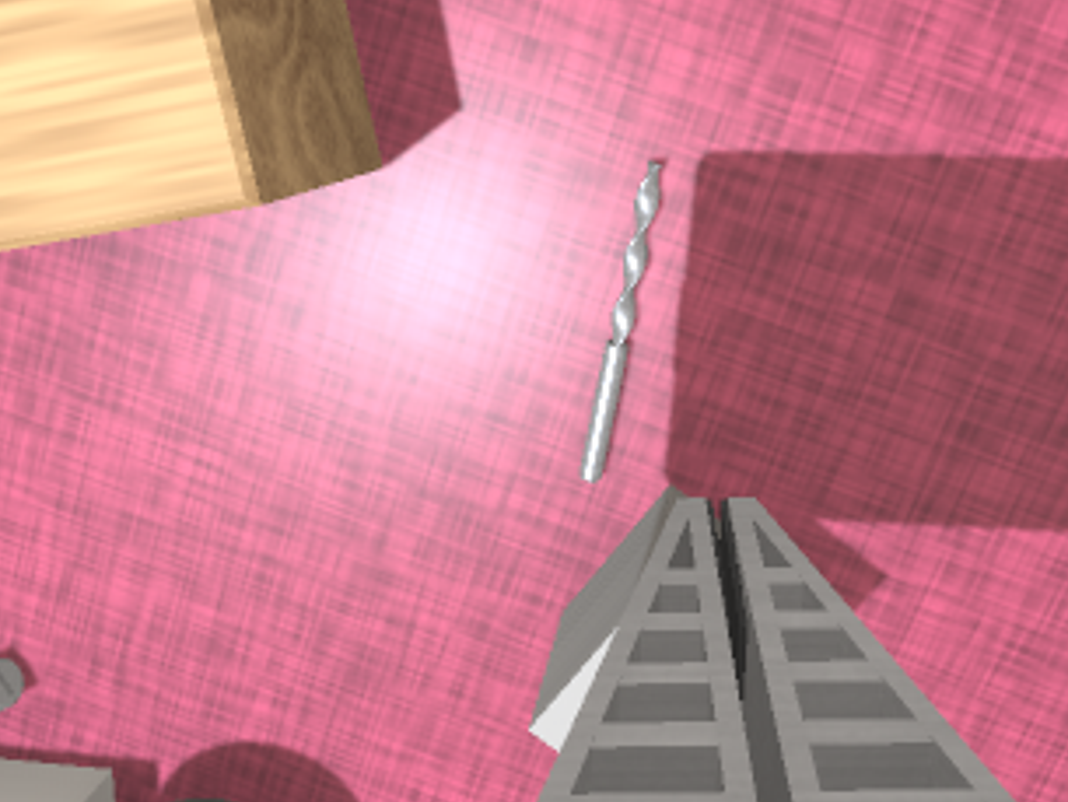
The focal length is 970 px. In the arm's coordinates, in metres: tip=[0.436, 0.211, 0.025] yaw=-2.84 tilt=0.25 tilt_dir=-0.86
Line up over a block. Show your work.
Block: pixel (33, 36)
Where the gripper would land: (716, 368)
Error right in the image ~ -0.082 m
Error up in the image ~ 0.054 m
Image right, in the arm's axes = (cos(yaw), sin(yaw)) = (cos(-2.84), sin(-2.84)) = (-0.955, -0.297)
Image up, in the arm's axes = (-sin(yaw), cos(yaw)) = (0.297, -0.955)
Move = error right * image right + error up * image up = -0.082 * (-0.955, -0.297) + 0.054 * (0.297, -0.955) = (0.094, -0.027) m
New position = tip + move = (0.436, 0.211) + (0.094, -0.027) = (0.530, 0.184) m
Distance to move = sqrt(0.094**2 + (-0.027)**2) = 0.098 m
Lined up before the move (within 0.02 m)? 0.098 >= 0.02, so no
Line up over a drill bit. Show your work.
Drill bit: pixel (621, 330)
Where the gripper would land: (716, 368)
Error right in the image ~ -0.016 m
Error up in the image ~ 0.007 m
Image right, in the arm's axes = (cos(yaw), sin(yaw)) = (cos(-2.84), sin(-2.84)) = (-0.955, -0.297)
Image up, in the arm's axes = (-sin(yaw), cos(yaw)) = (0.297, -0.955)
Move = error right * image right + error up * image up = -0.016 * (-0.955, -0.297) + 0.007 * (0.297, -0.955) = (0.017, -0.002) m
New position = tip + move = (0.436, 0.211) + (0.017, -0.002) = (0.453, 0.209) m
Distance to move = sqrt(0.017**2 + (-0.002)**2) = 0.017 m
Lined up before the move (within 0.02 m)? 0.017 < 0.02, so yes
